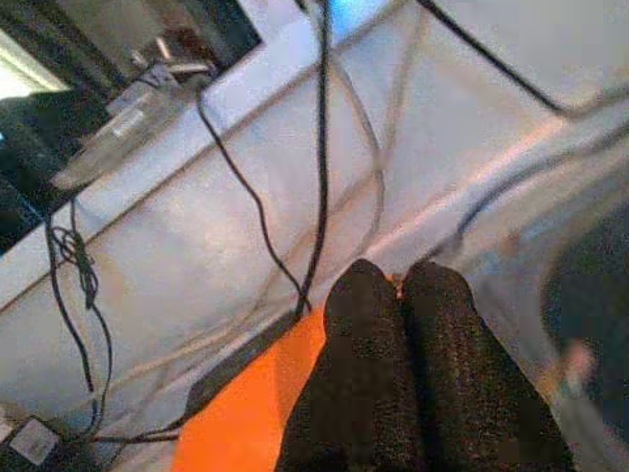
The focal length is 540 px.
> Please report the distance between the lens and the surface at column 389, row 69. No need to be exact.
Estimated at 17 inches.
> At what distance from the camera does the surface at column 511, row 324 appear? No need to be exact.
The camera is 13 inches from the surface at column 511, row 324.
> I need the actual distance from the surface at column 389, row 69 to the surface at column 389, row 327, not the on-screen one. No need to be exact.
Around 15 inches.
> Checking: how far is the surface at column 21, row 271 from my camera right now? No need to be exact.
I'd estimate 20 inches.
